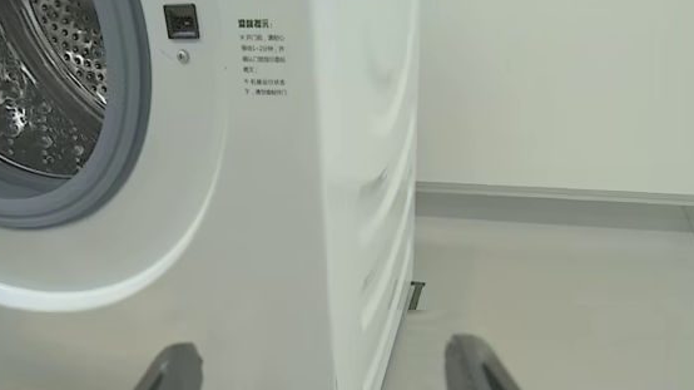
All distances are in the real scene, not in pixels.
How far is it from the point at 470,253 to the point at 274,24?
721 millimetres

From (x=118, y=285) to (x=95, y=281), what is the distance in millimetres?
25

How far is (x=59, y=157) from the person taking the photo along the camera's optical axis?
1.852ft

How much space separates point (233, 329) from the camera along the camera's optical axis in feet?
1.64

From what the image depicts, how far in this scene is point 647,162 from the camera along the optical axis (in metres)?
1.02

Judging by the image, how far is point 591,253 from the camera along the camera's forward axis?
39.94 inches

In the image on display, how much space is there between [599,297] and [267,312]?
1.965 feet

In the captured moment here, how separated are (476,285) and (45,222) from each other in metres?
0.63

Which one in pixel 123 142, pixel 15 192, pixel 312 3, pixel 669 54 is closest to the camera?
pixel 312 3

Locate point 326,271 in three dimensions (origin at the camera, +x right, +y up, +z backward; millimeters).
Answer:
(-15, -57, -454)

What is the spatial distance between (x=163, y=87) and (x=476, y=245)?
72.3 cm

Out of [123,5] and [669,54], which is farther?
[669,54]

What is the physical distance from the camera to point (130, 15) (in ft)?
1.36

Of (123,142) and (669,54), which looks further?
(669,54)

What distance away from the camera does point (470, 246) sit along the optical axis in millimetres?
1055

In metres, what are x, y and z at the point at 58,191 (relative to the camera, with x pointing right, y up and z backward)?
(-0.236, 0.003, -0.505)

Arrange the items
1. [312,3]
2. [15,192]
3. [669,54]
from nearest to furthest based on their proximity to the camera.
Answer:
1. [312,3]
2. [15,192]
3. [669,54]

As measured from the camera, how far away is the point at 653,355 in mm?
788

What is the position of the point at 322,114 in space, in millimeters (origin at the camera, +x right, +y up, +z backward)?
(-16, 50, -406)

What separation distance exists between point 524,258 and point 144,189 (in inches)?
27.34

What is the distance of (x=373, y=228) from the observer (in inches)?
22.97

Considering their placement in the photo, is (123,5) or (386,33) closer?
(123,5)

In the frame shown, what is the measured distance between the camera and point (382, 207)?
2.052 ft
